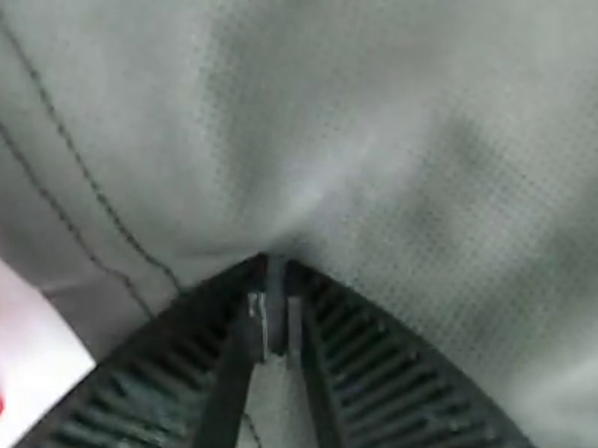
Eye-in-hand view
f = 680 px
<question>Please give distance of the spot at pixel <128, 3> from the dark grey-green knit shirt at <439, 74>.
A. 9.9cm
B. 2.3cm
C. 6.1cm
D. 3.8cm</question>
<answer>C</answer>
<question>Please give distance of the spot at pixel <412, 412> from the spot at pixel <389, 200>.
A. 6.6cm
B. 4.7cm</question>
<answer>B</answer>
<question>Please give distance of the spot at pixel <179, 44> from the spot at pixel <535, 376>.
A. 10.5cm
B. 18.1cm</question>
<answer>A</answer>
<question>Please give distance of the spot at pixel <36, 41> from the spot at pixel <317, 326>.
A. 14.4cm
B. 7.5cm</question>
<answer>B</answer>
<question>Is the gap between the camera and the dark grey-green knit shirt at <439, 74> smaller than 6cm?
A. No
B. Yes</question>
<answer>A</answer>
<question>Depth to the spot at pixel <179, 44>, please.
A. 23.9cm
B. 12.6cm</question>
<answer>B</answer>
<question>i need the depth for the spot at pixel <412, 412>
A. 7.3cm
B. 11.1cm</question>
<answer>B</answer>
